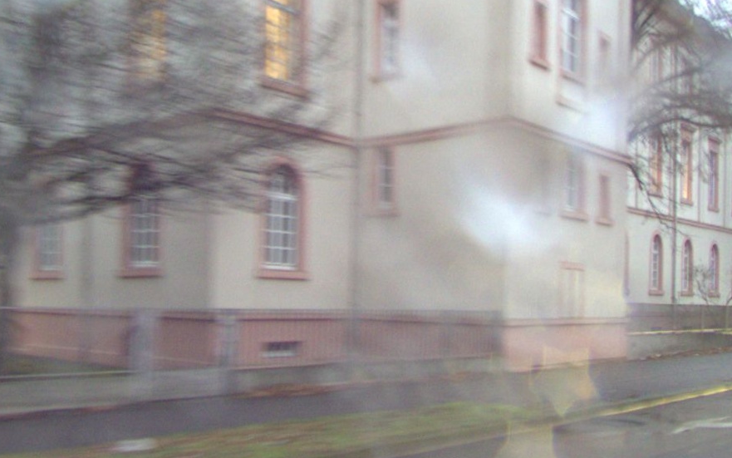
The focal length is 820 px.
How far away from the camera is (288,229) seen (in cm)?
1748

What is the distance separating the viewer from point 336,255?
18.3 meters

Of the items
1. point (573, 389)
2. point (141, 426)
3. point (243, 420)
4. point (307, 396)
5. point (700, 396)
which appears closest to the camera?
point (141, 426)

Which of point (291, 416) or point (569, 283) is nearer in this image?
point (291, 416)

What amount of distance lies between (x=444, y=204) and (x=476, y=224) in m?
0.85

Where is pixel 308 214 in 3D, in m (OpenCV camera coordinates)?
(-1.23, -0.30, 17.62)

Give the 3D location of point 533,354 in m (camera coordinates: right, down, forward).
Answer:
(3.30, 2.44, 17.11)

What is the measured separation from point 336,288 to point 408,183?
2.66 m

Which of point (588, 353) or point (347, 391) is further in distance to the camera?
point (588, 353)

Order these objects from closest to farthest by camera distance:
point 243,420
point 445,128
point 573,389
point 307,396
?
1. point 243,420
2. point 307,396
3. point 573,389
4. point 445,128

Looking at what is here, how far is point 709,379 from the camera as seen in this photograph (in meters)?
16.7

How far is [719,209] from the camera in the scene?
40.5 meters

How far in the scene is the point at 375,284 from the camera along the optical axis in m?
18.4

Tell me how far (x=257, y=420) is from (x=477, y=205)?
8.85 metres

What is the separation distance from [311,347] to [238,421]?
8.66m

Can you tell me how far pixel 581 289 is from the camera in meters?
18.9

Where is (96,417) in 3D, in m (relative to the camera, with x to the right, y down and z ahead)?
(-3.07, 2.07, 9.01)

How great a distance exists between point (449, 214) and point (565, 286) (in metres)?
3.01

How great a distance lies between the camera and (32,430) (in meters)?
8.03

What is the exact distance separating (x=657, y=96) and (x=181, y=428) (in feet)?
67.5

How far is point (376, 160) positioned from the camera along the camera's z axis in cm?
1872

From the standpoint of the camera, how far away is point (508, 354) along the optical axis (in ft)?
53.5

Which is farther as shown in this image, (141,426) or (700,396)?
(700,396)
